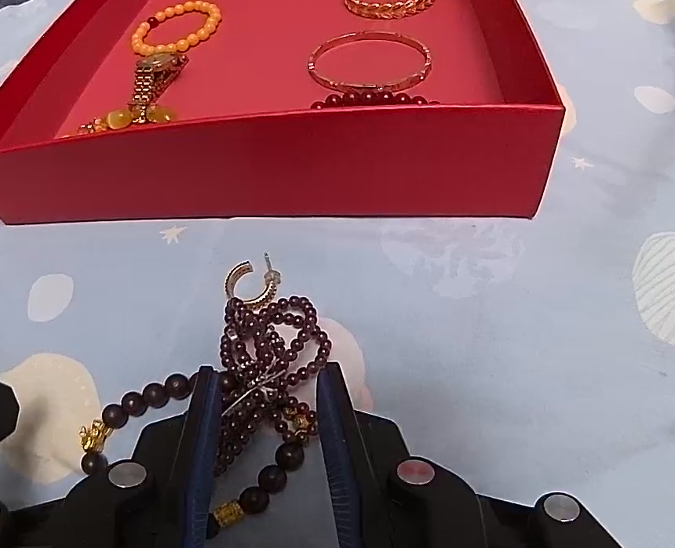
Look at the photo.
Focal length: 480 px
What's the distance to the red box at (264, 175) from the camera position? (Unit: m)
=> Approximately 0.159 m
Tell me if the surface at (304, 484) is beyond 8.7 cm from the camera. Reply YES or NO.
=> YES
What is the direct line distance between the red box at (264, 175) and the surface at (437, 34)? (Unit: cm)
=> Approximately 14.7 cm
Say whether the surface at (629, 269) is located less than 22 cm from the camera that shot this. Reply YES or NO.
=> YES
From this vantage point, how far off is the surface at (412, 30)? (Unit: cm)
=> Approximately 24.1 cm
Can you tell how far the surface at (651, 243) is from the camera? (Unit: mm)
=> Approximately 152 mm
